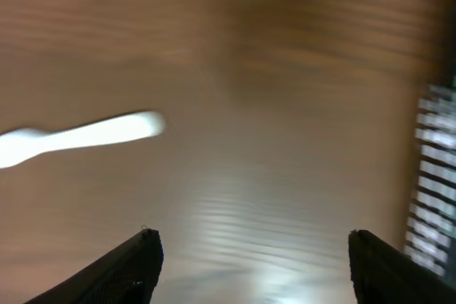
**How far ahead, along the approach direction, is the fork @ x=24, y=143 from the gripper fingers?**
approx. 160 mm

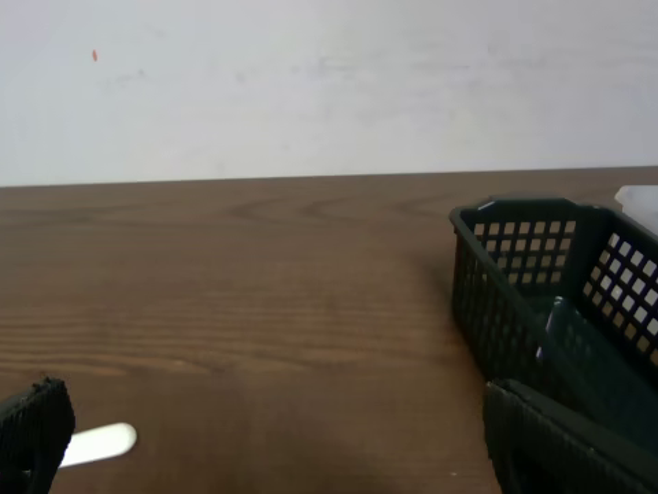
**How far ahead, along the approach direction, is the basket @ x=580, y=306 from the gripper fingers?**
approx. 228 mm

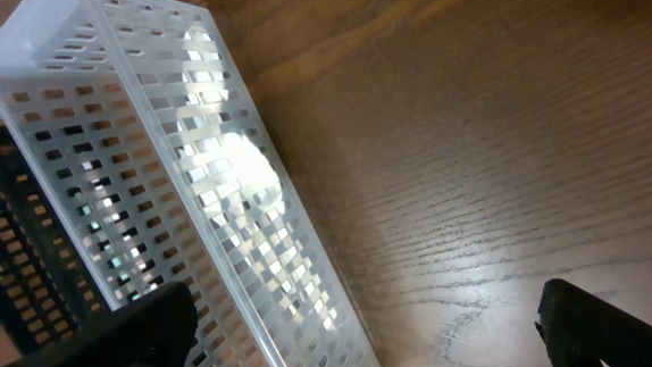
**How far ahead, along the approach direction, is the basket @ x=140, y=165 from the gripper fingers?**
approx. 188 mm

